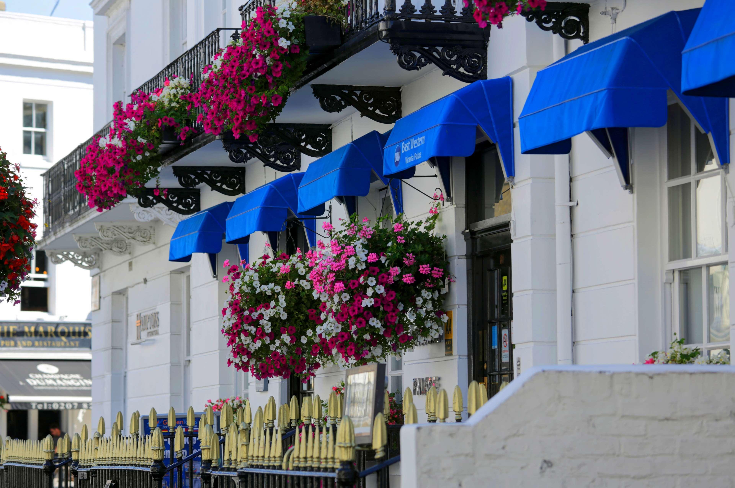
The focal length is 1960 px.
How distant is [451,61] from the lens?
621 inches

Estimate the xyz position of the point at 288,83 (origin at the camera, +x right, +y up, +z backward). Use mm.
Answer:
(-720, 1459, -17785)

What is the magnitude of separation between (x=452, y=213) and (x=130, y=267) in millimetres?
17131

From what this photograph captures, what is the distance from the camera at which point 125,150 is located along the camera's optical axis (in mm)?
23728

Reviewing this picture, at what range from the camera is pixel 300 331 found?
18858mm

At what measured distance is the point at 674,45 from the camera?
11.8m

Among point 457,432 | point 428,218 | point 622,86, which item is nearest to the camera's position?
point 457,432

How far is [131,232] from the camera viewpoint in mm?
31505

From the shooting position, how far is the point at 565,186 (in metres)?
14.2

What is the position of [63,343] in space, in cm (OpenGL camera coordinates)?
(-732, -239, -4714)

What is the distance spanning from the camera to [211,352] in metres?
26.4

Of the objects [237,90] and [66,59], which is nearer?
[237,90]

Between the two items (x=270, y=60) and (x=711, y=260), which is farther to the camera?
(x=270, y=60)

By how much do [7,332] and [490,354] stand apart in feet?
102

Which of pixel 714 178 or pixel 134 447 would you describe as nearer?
pixel 714 178

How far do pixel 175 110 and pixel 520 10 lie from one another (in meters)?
11.7

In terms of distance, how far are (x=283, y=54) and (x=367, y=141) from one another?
1639 mm

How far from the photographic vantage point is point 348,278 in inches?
641

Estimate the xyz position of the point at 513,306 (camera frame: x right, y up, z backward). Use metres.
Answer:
(1.15, -0.49, -15.37)

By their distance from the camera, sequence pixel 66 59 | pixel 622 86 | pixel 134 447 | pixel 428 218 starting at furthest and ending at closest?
1. pixel 66 59
2. pixel 428 218
3. pixel 134 447
4. pixel 622 86

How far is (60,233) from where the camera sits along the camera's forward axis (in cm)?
3399

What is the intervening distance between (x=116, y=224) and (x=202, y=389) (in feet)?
15.7

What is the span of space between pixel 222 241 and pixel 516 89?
10.8 metres
